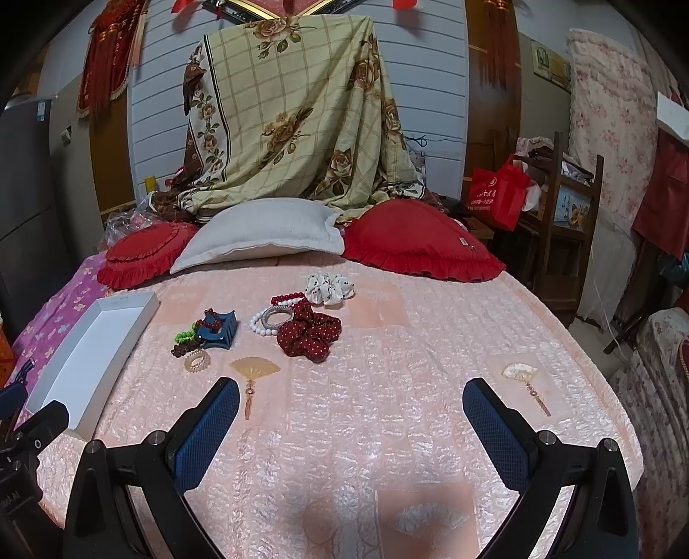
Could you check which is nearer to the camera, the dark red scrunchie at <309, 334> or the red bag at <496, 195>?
The dark red scrunchie.
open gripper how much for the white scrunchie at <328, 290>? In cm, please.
8.7 cm.
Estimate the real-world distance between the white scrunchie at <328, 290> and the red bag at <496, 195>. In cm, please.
99.1 cm.
